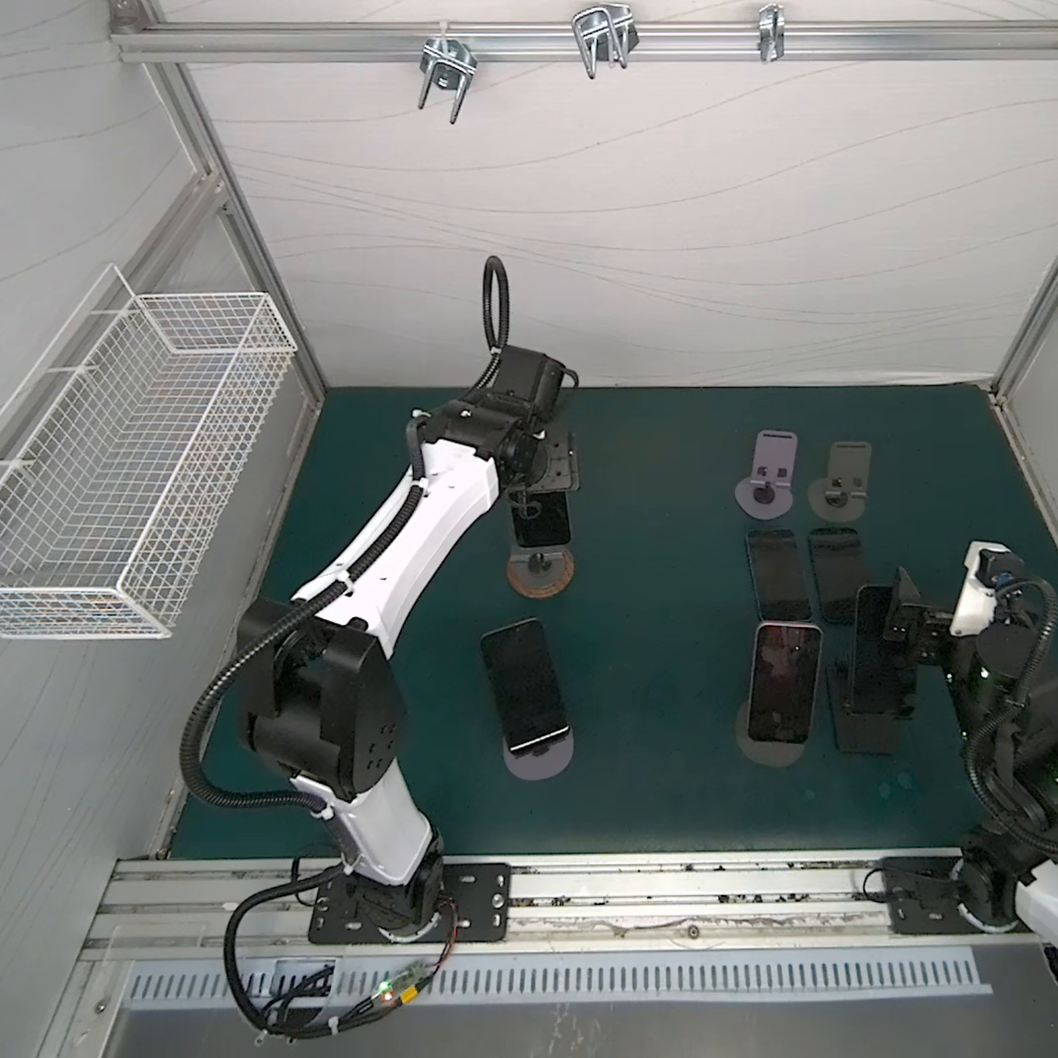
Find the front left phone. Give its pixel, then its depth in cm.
(532, 707), 79.8 cm
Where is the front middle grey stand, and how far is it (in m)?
(777, 755), 0.852 m
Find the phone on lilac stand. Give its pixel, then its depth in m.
(781, 586), 0.993 m
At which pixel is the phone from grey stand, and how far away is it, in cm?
(832, 549), 103.7 cm
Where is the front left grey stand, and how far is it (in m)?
(544, 763), 0.849 m
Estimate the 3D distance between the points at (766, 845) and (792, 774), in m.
0.09
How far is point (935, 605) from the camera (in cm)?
71.5
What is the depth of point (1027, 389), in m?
1.24
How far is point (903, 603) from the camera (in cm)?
71.8
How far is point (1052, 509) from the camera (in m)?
1.15
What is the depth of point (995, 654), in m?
0.59
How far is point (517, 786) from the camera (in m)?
0.84
